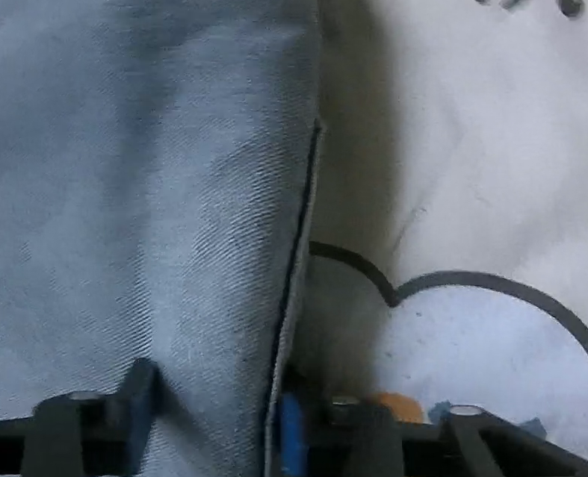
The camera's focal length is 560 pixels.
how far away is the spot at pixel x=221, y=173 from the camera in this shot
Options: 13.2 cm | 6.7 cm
13.2 cm
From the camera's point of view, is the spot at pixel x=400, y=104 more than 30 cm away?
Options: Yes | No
No
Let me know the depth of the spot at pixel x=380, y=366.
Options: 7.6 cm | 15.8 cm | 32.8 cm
15.8 cm
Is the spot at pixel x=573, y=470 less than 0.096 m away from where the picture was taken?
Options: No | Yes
Yes
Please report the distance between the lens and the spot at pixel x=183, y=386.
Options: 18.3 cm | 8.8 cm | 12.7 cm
12.7 cm
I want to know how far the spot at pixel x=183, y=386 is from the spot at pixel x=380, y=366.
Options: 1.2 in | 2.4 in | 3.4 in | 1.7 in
2.4 in
